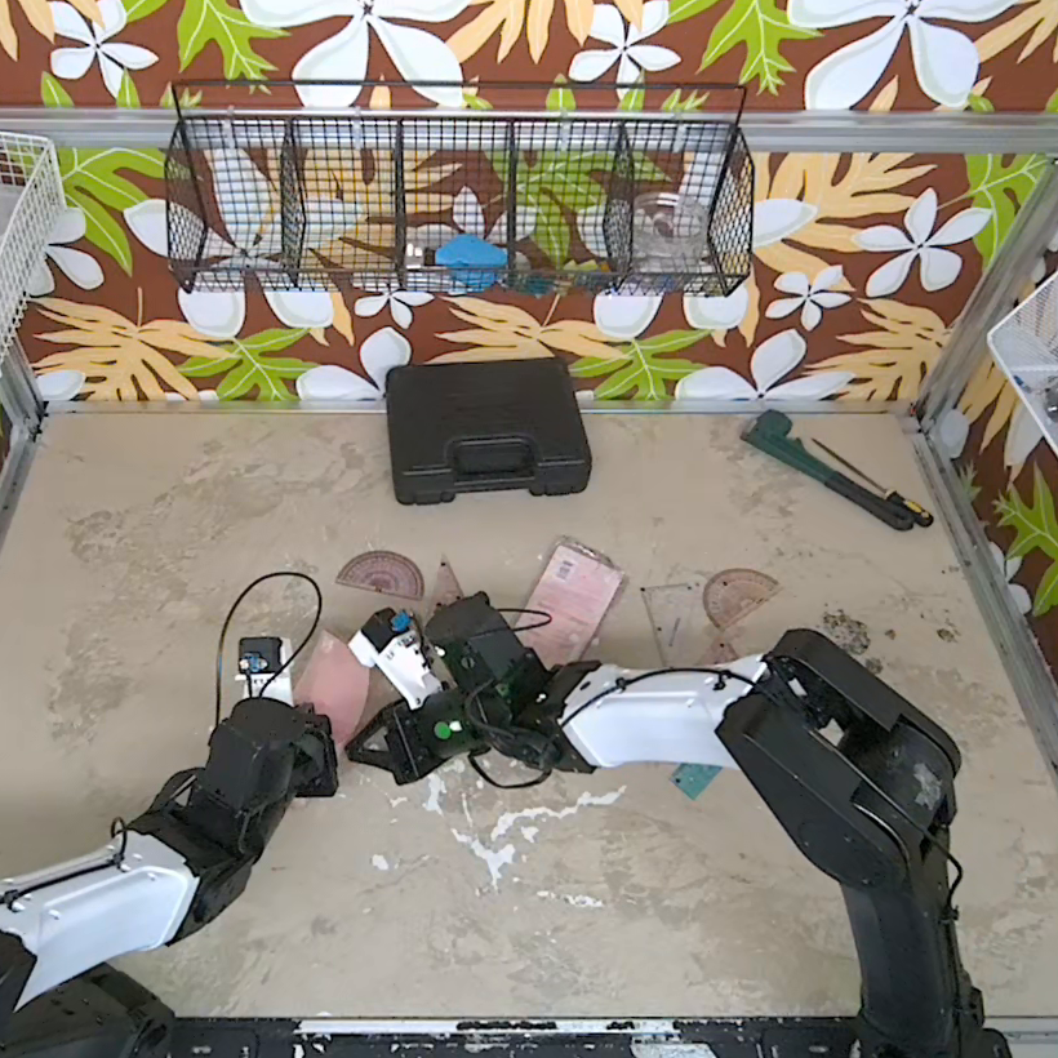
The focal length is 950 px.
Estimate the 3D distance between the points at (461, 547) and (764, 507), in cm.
37.1
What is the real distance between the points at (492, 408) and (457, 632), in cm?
48.4
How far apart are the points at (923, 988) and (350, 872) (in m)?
0.472
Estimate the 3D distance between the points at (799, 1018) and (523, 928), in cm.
23.8
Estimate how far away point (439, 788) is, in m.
0.913
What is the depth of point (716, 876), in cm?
86.5
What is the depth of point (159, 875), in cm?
60.4
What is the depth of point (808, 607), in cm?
104.9
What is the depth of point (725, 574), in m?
1.072
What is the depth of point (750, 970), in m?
0.818
